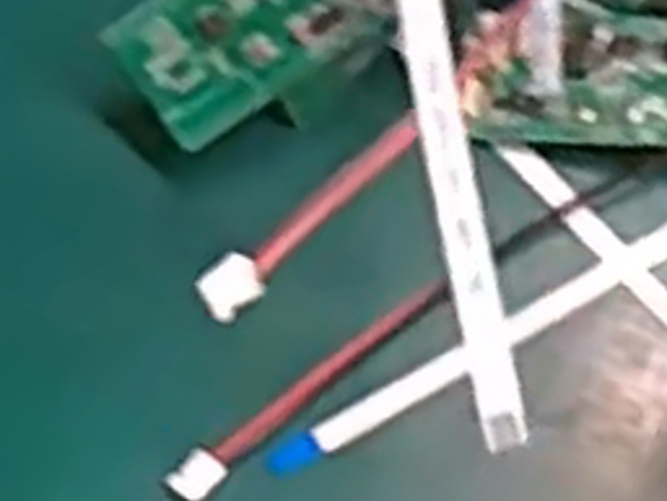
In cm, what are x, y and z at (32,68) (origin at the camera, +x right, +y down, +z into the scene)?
(-5.1, -3.1, 30.4)

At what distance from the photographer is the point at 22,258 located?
11.51 inches

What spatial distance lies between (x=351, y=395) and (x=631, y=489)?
0.047 m

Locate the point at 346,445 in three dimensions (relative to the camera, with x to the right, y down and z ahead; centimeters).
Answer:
(0.2, 3.1, 28.2)

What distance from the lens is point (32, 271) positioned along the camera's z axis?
0.292 meters

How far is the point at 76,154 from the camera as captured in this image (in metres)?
0.297

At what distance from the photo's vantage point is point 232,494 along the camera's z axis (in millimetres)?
278

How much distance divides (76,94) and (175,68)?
0.094 feet

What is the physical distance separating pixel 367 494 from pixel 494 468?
2.1 cm

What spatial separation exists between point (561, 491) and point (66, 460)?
0.256 ft

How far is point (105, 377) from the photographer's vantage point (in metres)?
0.282

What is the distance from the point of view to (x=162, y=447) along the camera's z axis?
279mm

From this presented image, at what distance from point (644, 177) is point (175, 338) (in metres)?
0.081

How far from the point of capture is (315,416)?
0.283 metres

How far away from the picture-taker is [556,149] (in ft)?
0.957

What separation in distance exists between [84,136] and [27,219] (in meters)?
0.017

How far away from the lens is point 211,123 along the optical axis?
280 millimetres

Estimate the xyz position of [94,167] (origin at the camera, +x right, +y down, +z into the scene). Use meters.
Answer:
(-0.039, -0.014, 0.296)
